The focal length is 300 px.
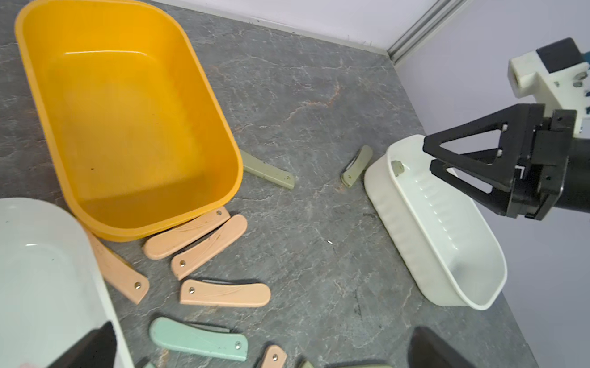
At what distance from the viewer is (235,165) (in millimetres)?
314

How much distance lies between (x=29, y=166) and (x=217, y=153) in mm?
183

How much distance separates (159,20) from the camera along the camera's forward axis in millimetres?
334

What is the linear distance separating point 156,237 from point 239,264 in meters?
0.097

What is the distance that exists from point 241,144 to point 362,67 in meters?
0.391

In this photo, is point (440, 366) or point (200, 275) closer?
point (440, 366)

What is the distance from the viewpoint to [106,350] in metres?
0.086

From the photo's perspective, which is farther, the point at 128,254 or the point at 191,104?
the point at 191,104

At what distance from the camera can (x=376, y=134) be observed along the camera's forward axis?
23.48 inches

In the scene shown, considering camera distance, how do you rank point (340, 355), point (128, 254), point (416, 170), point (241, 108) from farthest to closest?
point (416, 170)
point (241, 108)
point (340, 355)
point (128, 254)

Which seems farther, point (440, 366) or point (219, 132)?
point (219, 132)

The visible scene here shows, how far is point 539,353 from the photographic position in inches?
25.67

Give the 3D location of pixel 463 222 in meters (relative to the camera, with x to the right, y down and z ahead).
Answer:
(0.287, 0.062, 0.575)

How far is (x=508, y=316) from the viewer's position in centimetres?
59.5

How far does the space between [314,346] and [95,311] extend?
9.26 inches

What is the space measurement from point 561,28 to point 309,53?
43.8 centimetres

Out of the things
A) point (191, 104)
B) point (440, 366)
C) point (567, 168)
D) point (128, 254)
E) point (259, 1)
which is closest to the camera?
point (440, 366)

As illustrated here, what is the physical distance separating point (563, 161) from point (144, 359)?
1.199 ft

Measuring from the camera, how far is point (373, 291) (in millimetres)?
438

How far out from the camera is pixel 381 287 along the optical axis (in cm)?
45.0

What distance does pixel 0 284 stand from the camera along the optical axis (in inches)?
8.39

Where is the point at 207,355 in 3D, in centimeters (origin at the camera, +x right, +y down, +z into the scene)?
(-8.4, 15.2, 28.0)

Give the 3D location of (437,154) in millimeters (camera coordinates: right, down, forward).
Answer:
(121, -25, 282)
